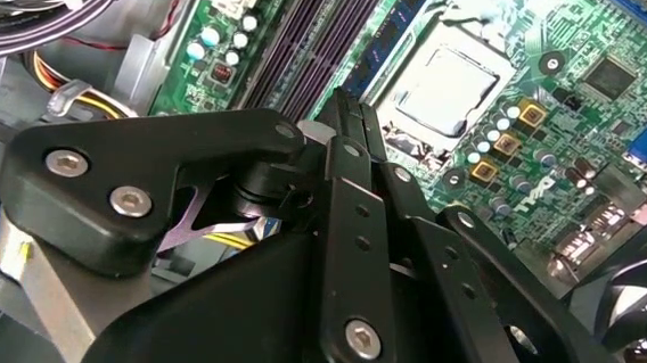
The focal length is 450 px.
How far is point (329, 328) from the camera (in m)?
0.06
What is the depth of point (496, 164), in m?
0.24
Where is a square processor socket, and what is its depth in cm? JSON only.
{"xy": [453, 76], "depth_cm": 21.0}
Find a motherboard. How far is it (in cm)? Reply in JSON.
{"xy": [504, 22], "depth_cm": 20.2}
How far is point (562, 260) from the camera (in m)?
0.26
